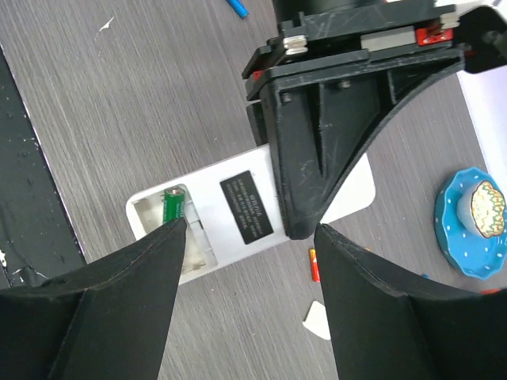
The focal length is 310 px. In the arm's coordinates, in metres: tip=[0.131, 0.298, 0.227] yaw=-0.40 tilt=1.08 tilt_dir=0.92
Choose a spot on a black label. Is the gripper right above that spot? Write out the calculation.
Black label: at (240, 190)
Where the gripper would land: (236, 228)
Gap right in the image ~ 0.000 m
Gap up in the image ~ 0.020 m
Image right, in the arm's axes = (cos(yaw), sin(yaw)) = (cos(-0.40), sin(-0.40)) = (0.921, -0.389)
Image up, in the arm's axes = (-sin(yaw), cos(yaw)) = (0.389, 0.921)
Move = gap right * image right + gap up * image up = 0.000 * (0.921, -0.389) + 0.020 * (0.389, 0.921) = (0.008, 0.018) m
Goal = tip + move = (0.131, 0.298) + (0.008, 0.018) = (0.139, 0.316) m
Length of the move = sqrt(0.008**2 + 0.018**2) = 0.01970 m
Lined up (within 0.02 m)? 0.01970 < 0.02, so yes
